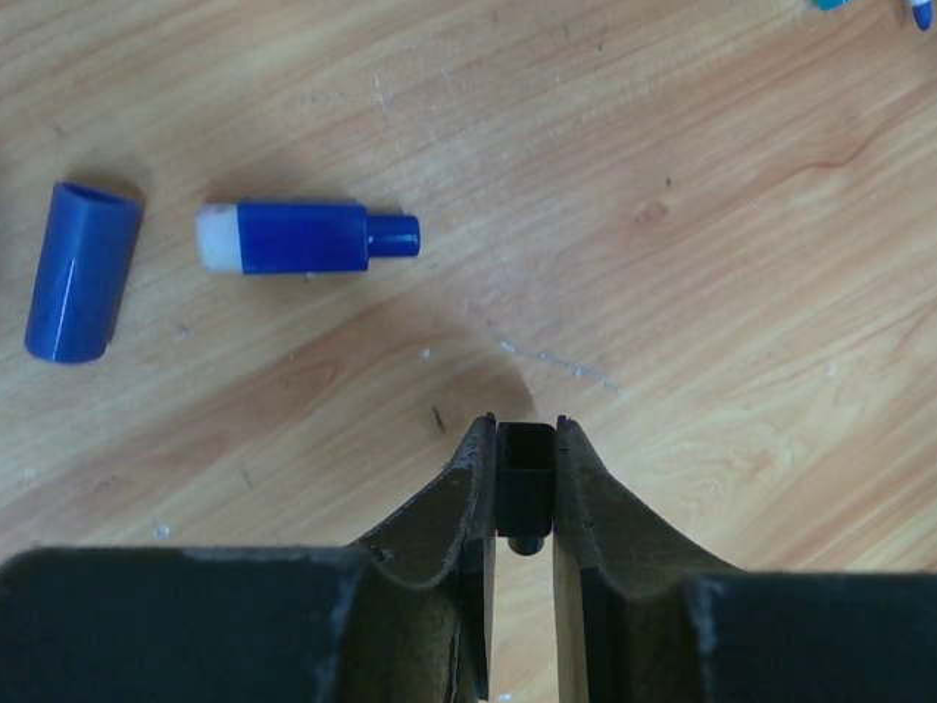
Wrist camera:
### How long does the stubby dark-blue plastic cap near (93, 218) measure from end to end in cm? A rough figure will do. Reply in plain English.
The overall length of the stubby dark-blue plastic cap near (93, 218) works out to 3 cm.

